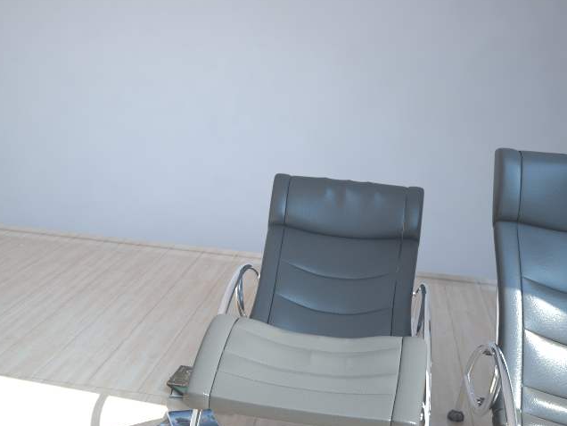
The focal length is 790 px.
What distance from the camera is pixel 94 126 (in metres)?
5.77

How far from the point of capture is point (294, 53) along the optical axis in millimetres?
5454

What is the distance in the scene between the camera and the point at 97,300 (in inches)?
185

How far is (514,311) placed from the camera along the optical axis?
291 centimetres

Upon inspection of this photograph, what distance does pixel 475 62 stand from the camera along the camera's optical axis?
5.31 metres

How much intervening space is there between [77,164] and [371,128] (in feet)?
7.17

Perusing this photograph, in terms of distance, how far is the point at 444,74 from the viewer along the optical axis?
535cm

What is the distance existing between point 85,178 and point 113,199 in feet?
0.87

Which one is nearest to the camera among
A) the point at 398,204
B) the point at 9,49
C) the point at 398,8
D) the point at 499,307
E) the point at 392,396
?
the point at 392,396

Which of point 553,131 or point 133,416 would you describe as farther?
point 553,131

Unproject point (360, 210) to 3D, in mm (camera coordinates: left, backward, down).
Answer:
(-368, -3779, -14)

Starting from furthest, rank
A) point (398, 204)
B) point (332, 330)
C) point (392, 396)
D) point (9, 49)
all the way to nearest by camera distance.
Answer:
point (9, 49) > point (398, 204) > point (332, 330) > point (392, 396)

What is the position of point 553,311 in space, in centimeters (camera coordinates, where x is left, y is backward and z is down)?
(-99, -293, 36)

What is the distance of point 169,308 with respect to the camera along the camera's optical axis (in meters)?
4.67

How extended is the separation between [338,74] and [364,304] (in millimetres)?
2408

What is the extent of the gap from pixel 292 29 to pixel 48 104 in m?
1.89

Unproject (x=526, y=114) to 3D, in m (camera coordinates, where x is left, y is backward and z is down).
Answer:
(-1.64, -5.34, -0.66)

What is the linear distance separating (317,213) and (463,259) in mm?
2145

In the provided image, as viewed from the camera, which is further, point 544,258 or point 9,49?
point 9,49

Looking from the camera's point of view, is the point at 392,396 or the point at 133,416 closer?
the point at 392,396

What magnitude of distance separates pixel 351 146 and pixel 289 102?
1.77 feet

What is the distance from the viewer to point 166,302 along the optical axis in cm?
477

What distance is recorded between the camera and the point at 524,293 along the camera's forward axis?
2.95 meters
